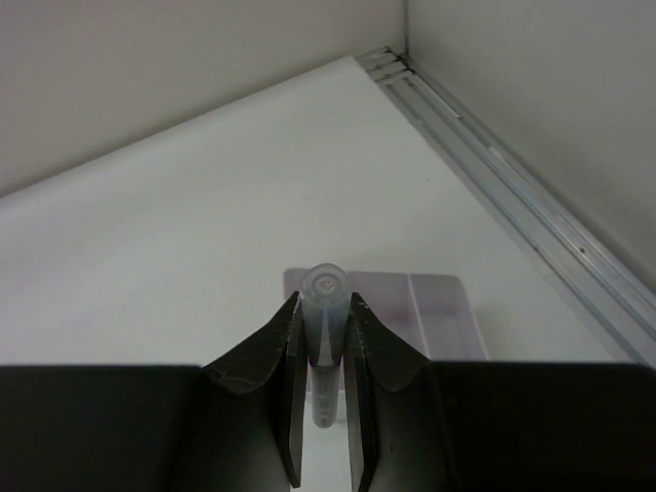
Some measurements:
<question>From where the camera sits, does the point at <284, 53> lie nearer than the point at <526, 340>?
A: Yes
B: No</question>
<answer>B: No</answer>
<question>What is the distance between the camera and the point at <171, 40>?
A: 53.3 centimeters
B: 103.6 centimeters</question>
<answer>A: 53.3 centimeters</answer>
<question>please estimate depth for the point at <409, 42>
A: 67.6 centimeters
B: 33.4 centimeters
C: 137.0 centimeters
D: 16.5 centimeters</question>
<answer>A: 67.6 centimeters</answer>
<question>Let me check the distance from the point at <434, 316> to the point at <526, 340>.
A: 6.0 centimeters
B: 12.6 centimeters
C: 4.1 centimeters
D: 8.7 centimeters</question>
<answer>D: 8.7 centimeters</answer>
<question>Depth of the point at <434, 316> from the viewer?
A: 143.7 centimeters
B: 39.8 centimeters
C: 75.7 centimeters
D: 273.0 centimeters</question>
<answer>B: 39.8 centimeters</answer>
